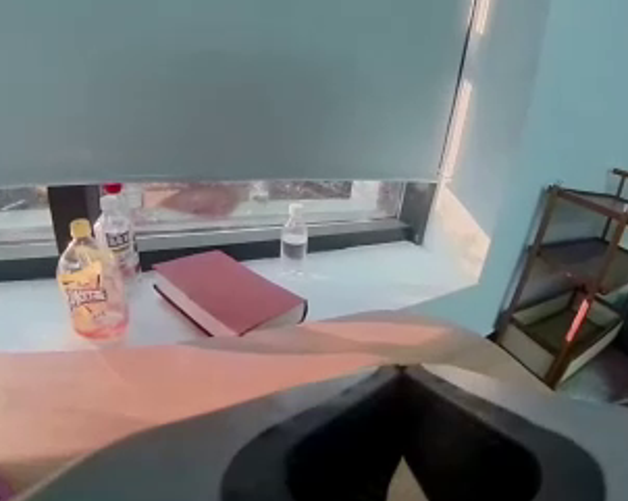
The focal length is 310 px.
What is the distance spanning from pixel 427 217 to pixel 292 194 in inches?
17.18

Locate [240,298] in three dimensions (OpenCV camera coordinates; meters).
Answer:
(-0.136, 0.088, 0.591)

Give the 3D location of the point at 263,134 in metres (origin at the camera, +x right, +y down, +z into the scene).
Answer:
(-0.107, -0.228, 0.606)

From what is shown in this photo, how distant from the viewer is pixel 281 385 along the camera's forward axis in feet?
1.350

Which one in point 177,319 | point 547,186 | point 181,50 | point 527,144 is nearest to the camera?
point 181,50

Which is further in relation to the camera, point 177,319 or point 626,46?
point 626,46

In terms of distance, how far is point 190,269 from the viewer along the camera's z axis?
0.660 m

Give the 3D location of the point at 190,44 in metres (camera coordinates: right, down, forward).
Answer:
(-0.230, -0.343, 0.477)

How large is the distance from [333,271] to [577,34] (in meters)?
0.955

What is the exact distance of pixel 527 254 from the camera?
0.923 meters

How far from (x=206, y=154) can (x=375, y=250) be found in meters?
0.564

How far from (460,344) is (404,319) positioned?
10.9 cm

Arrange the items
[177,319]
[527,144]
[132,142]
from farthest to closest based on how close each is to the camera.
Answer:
1. [527,144]
2. [177,319]
3. [132,142]

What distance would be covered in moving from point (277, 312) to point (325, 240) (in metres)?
0.382

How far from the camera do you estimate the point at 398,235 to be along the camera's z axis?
3.332 ft

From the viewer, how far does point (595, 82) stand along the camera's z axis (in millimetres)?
670

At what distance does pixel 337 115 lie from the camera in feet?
2.125

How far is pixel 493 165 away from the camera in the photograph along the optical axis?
0.707m

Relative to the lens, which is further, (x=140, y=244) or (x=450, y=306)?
(x=450, y=306)

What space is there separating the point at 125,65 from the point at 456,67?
0.771 m

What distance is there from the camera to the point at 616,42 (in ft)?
2.073

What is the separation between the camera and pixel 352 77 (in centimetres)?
61.7

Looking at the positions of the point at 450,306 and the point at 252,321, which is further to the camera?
the point at 450,306
